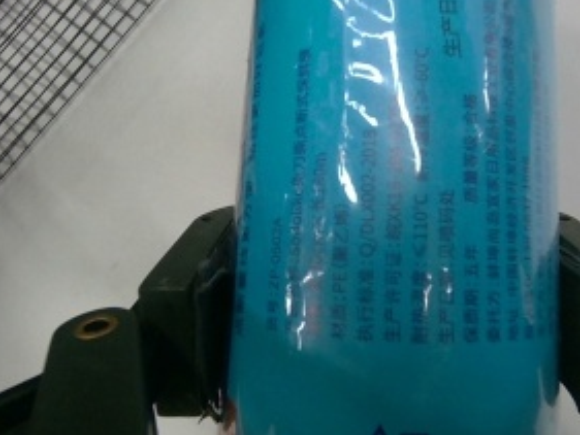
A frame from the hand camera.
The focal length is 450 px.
Operator: Is the gap between the camera and the blue tube at column 401, row 170 smaller than 14 centimetres?
Robot: yes
Operator: From where the camera is, is the point at column 79, row 40 the more distant one compared to the point at column 329, row 347?
Robot: yes
Operator: Is it the point at column 79, row 79 or the point at column 69, row 337 that's farther from the camera?
Robot: That's the point at column 79, row 79.
Operator: Find the distance between the point at column 256, row 396 and the camera. Measure in cm. Round it.
Robot: Its depth is about 7 centimetres.
Operator: Tell me if the point at column 552, row 231 is beyond 5 centimetres from the camera.
Robot: yes
Operator: Find the distance between the point at column 44, row 285 and the camera. Measure in cm. Round it.
Robot: Roughly 26 centimetres from the viewpoint.
Operator: How far apart, point to point, are the blue tube at column 401, row 170 and the point at column 79, row 79? Measure in cm. Round it.
Robot: Just about 29 centimetres.
